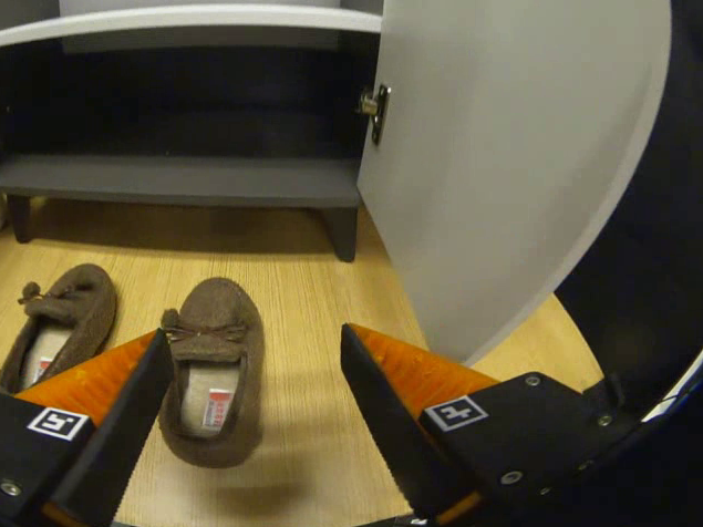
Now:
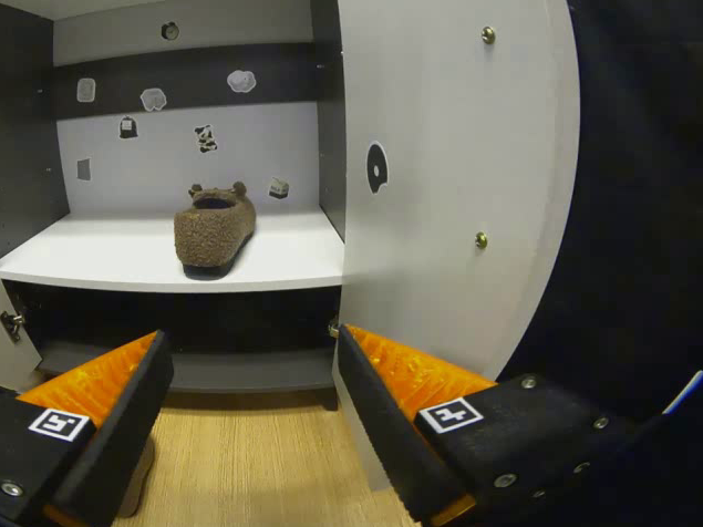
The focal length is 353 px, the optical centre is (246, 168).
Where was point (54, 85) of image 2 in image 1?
out of view
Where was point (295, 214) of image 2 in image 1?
[313, 7]
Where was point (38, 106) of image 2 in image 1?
out of view
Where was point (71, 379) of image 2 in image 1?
on the gripper
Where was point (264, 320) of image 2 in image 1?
[266, 131]
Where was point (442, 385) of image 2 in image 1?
on the gripper
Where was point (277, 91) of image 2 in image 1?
out of view
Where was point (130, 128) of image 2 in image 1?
out of view
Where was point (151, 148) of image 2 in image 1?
out of view
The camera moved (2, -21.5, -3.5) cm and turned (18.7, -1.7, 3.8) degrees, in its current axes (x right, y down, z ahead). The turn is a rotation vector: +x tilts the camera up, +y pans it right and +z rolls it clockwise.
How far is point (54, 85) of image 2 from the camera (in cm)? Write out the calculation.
In image 1: out of view, so can't triangulate
Depth by eye ≈ 65.2 cm
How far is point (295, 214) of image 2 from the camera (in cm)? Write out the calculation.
In image 1: (313, 7)
Lens distortion: too large to triangulate
Depth by eye ≈ 63.5 cm
